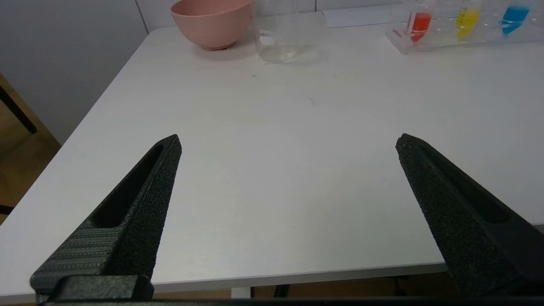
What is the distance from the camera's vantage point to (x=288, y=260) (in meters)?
0.219

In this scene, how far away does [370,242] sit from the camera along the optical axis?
0.733ft

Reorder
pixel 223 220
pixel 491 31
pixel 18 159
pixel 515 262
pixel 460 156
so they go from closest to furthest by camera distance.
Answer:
pixel 515 262, pixel 223 220, pixel 460 156, pixel 491 31, pixel 18 159

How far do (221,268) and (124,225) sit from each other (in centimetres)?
16.3

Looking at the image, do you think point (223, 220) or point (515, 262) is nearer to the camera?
point (515, 262)

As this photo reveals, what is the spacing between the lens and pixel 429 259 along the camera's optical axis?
0.208 meters

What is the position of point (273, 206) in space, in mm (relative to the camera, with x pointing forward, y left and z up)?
(256, -3, -52)

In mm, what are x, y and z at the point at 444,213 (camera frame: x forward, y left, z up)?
(87, -56, -20)

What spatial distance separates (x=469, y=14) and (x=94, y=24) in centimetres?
75.7

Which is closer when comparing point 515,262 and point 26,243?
point 515,262

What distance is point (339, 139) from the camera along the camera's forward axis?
31.0 centimetres

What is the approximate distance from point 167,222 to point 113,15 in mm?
597

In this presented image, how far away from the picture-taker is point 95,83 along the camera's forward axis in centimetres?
75.3

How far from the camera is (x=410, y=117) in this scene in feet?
1.070

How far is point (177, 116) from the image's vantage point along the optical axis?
368mm

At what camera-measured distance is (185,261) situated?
0.740 feet

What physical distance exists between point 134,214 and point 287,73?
374 mm

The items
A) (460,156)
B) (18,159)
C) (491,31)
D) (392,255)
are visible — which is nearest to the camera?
(392,255)

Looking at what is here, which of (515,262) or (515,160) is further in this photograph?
(515,160)

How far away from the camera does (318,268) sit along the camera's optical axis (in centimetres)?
21.2

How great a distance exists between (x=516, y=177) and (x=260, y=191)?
0.241 m

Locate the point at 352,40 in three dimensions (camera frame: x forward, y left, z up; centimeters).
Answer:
(47.8, -14.6, 19.4)

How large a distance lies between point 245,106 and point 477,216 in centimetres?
31.7
